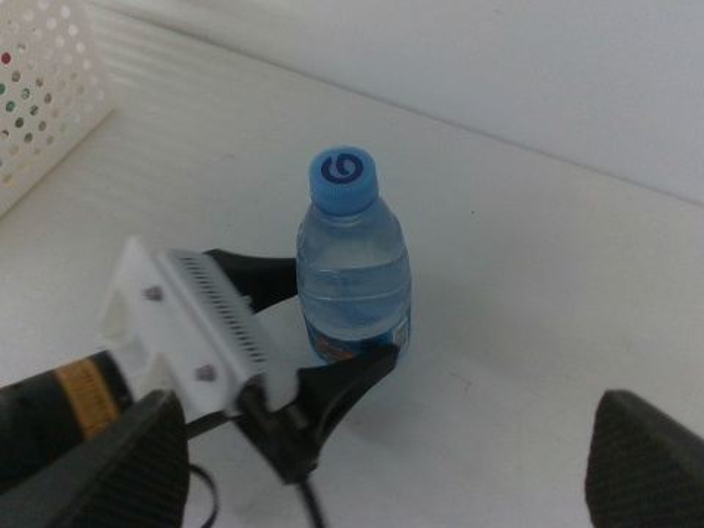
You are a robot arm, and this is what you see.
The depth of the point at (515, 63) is 0.509 m.
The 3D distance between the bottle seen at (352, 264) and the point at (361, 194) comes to 0.046 m.
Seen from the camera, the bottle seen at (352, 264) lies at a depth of 0.322 m.
